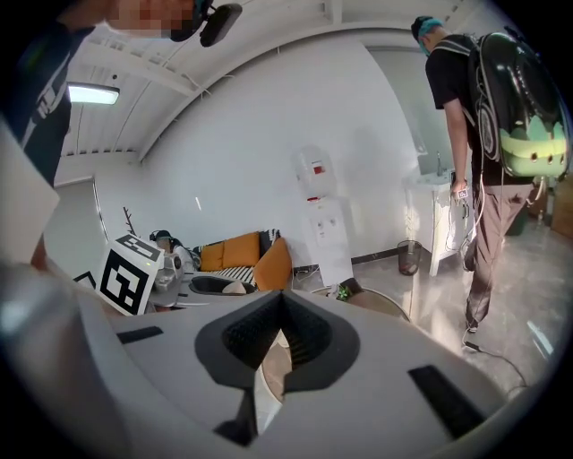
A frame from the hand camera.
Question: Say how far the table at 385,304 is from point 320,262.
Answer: 68.9 centimetres

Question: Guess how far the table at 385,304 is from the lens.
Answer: 43.3 centimetres

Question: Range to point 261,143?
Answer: 115.3 centimetres

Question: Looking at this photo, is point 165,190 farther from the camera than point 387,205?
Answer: Yes

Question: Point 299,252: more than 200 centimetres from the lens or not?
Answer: No

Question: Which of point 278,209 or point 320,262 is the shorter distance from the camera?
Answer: Point 320,262

